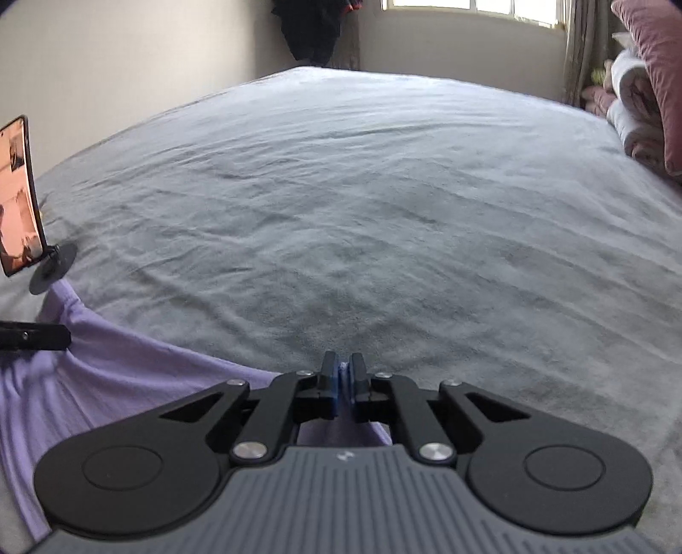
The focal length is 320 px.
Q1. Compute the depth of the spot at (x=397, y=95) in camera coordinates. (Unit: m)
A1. roughly 0.74 m

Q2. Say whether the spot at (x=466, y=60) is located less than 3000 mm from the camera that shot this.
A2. yes

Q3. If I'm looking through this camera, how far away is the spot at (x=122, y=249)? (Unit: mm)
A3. roughly 264 mm

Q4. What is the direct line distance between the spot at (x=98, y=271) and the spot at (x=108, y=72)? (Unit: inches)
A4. roughly 66 in

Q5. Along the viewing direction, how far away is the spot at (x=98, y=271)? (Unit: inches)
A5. roughly 9 in

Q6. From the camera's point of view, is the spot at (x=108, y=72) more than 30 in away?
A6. yes

